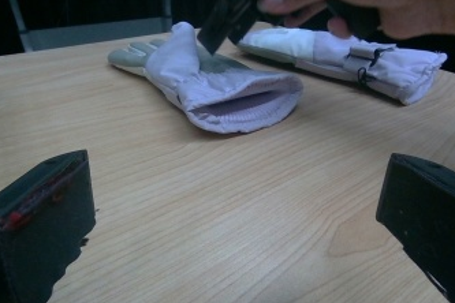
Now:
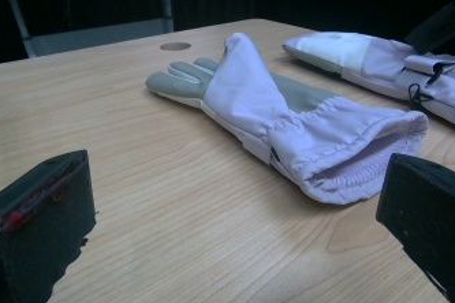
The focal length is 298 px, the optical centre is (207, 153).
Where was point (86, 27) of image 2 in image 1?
[84, 23]
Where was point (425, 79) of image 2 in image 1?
moved
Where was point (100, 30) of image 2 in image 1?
[98, 27]
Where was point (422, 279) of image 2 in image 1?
[421, 284]
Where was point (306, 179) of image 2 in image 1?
moved
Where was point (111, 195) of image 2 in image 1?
[111, 193]
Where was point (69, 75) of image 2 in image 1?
[68, 71]
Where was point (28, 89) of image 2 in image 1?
[26, 83]
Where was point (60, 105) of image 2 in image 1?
[60, 101]
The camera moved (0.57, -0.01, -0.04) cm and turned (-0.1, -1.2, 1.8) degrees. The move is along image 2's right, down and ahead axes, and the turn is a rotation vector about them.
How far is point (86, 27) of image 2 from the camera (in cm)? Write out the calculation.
In image 1: (84, 23)
Lens distortion: small
Corrected for the turn = (84, 23) rotated by (0.1, 1.2, -1.8) degrees = (87, 27)
Shift in x = 87 - 86 = 1 px, too small to triangulate
Depth by eye ~ 118.3 cm
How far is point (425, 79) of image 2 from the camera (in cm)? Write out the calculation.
In image 1: it moved, so can't triangulate
Depth by eye ~ 27.1 cm
